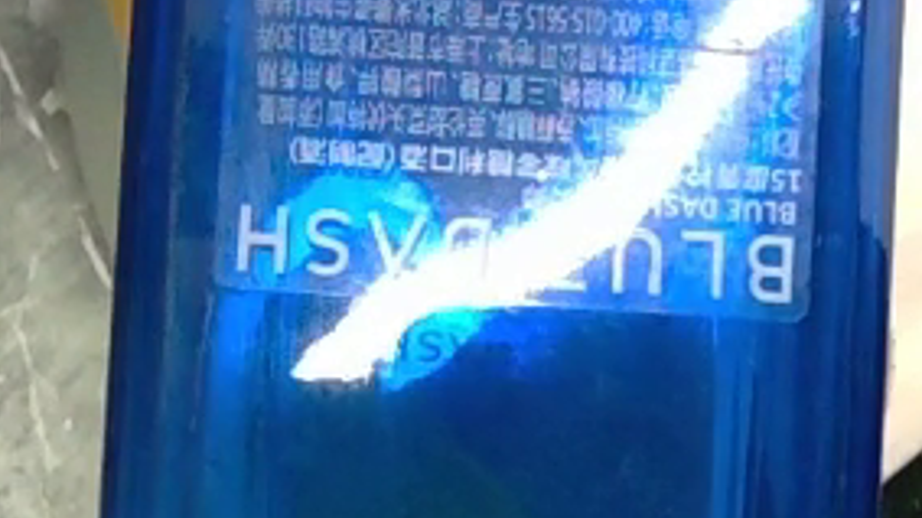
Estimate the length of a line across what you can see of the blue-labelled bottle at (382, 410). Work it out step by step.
Actual size ≈ 5.6 cm
Edges: (112, 397), (877, 435)
Size in the image = √((877 - 112)² + (435 - 397)²) = 766 px
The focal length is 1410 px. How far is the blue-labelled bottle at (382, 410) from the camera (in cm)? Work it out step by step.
Depth = focal length × actual size / size in the image = 1410 × 5.6 / 766 = 10.3 cm
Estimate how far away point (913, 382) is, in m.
0.324
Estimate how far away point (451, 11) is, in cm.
10.2
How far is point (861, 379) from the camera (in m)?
0.105
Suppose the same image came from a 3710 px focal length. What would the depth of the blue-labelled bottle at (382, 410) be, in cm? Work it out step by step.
Depth = focal length × actual size / size in the image = 3710 × 5.6 / 766 = 27.1 cm
